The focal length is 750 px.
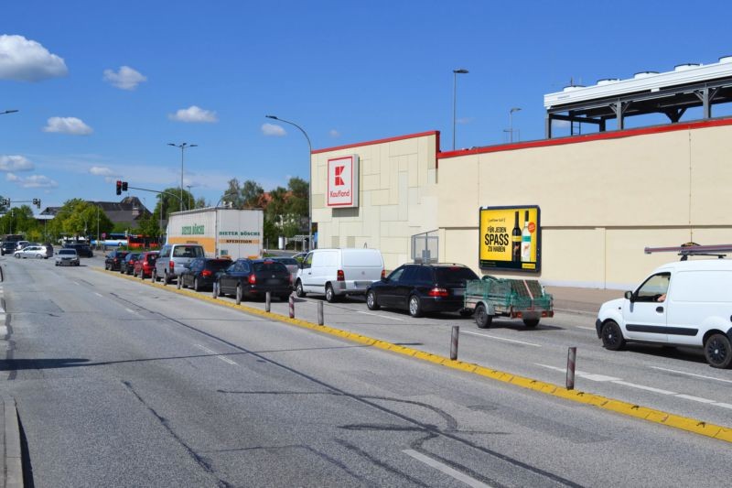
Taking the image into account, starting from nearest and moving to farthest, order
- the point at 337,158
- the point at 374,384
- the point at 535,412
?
the point at 535,412, the point at 374,384, the point at 337,158

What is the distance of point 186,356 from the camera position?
44.7 ft

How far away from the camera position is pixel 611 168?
29.6 meters

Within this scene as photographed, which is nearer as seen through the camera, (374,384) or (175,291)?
(374,384)

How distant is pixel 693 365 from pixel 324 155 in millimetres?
36587

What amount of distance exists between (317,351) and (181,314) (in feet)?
28.6

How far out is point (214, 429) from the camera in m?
8.12

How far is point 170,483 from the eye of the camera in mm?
6273

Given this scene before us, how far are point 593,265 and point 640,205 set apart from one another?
10.8ft

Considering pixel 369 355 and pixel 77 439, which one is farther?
pixel 369 355

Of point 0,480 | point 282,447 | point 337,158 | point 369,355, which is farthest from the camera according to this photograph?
point 337,158

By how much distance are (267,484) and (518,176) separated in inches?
1142

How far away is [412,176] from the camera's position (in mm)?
40812

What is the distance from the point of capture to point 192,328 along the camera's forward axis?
60.2 ft

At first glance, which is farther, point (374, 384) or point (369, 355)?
point (369, 355)

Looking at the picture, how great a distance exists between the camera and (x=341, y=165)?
45.3 meters

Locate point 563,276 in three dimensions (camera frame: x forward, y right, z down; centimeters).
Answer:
(3173, 838, 140)

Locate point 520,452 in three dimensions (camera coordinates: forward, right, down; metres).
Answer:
(7.33, 1.51, 2.05)

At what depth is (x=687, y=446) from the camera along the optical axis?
7742 millimetres

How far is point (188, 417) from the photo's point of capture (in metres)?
8.69

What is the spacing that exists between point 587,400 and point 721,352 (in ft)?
15.3

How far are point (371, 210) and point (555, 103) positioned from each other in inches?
476

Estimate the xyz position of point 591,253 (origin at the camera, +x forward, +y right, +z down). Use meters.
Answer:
(30.55, 9.23, 0.37)
